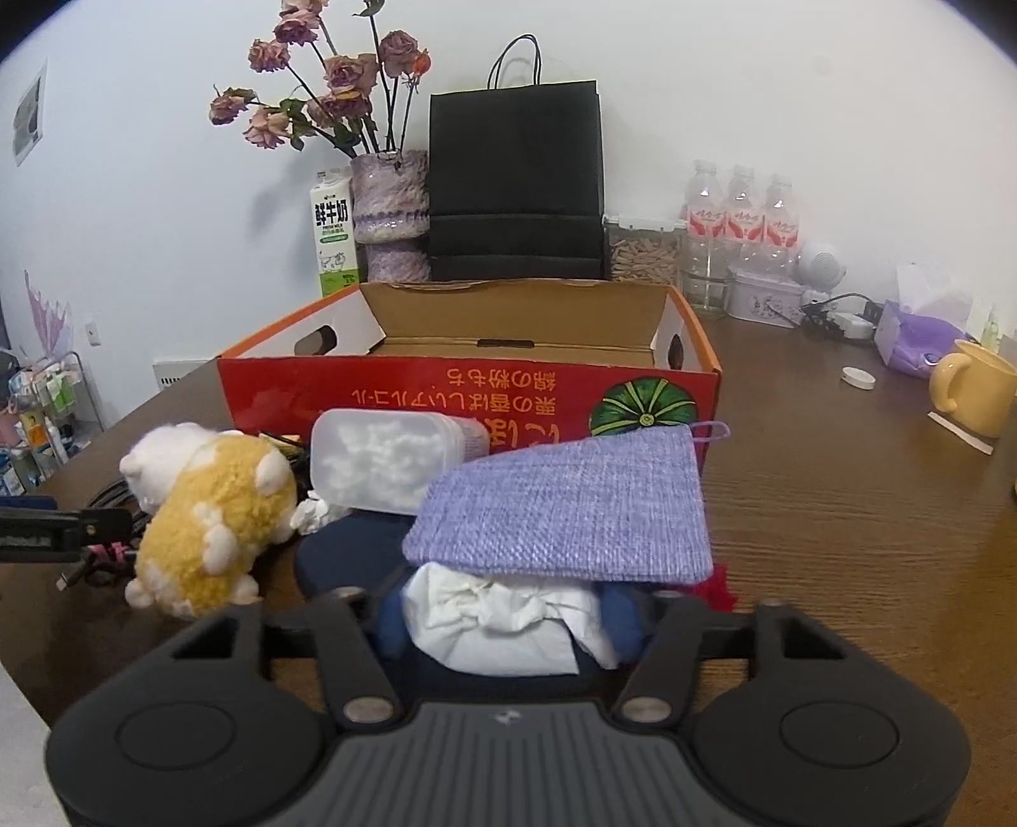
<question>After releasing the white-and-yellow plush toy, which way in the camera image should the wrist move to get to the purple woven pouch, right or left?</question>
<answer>right</answer>
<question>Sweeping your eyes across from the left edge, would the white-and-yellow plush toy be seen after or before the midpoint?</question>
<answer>before</answer>
